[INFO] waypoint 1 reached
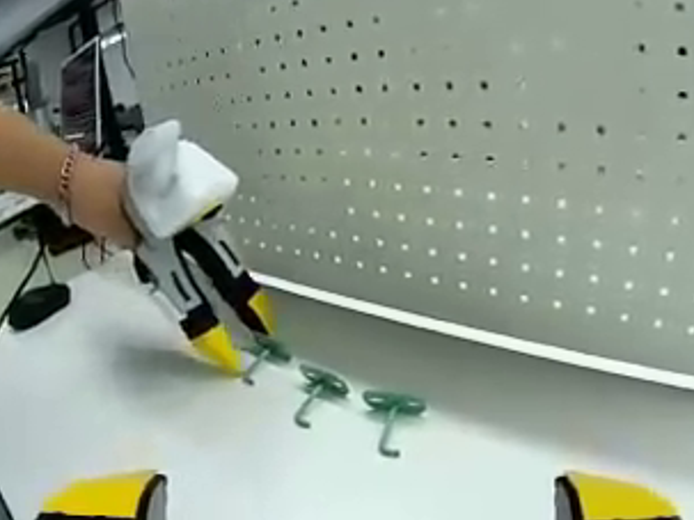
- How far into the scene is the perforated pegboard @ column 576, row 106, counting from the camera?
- 26.4 cm
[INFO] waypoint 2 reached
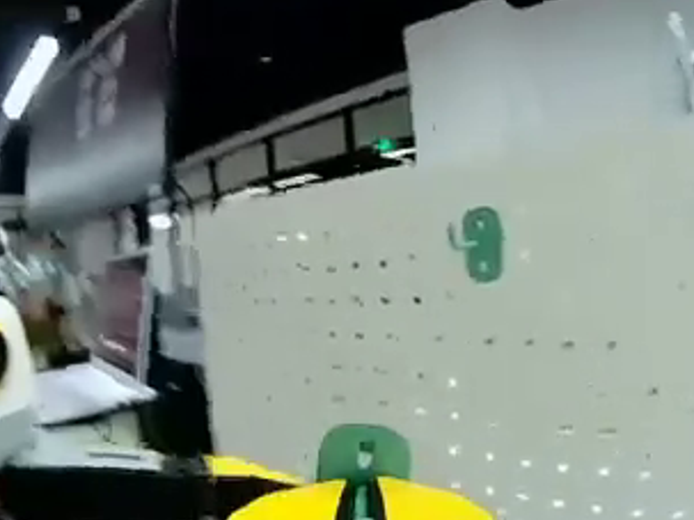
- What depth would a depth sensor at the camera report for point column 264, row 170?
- 478.6 cm
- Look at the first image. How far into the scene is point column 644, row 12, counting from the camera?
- 21.0 cm
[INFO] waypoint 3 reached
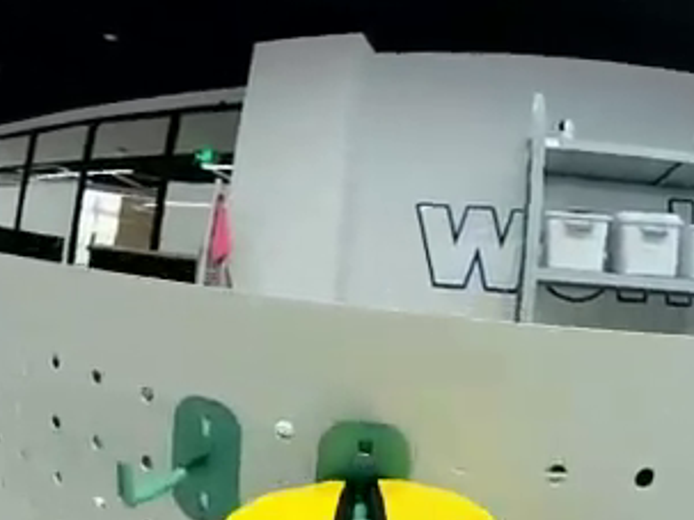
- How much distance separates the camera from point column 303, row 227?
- 262.4 cm
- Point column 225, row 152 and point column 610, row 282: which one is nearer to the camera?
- point column 610, row 282
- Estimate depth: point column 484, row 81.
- 260.6 cm
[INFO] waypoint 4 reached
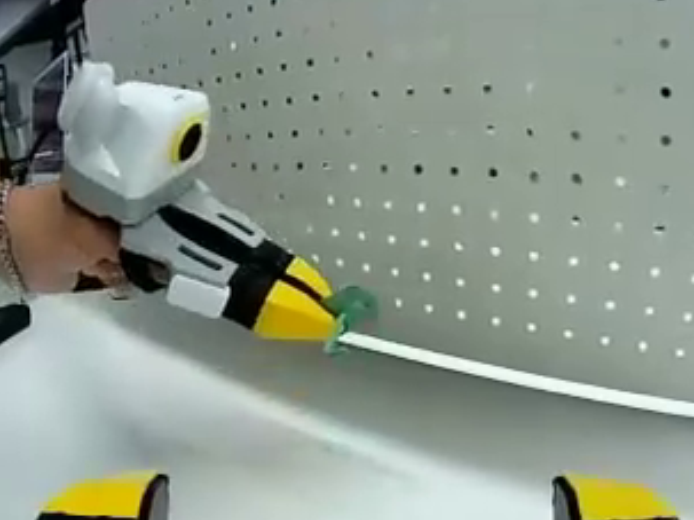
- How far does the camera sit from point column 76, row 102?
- 20.7 cm
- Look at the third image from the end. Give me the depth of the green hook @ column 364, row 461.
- 11.7 cm
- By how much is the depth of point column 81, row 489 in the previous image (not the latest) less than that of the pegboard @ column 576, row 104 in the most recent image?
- 7.7 cm
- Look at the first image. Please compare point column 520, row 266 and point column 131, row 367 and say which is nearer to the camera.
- point column 520, row 266
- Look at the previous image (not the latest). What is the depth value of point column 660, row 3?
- 187.3 cm
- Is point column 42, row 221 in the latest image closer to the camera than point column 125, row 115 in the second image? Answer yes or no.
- yes
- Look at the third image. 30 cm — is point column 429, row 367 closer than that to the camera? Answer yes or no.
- yes
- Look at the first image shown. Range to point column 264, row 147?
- 44.9 cm
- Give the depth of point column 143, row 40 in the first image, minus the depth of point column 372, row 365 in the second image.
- 15.1 cm
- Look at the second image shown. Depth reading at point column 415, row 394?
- 32.3 cm
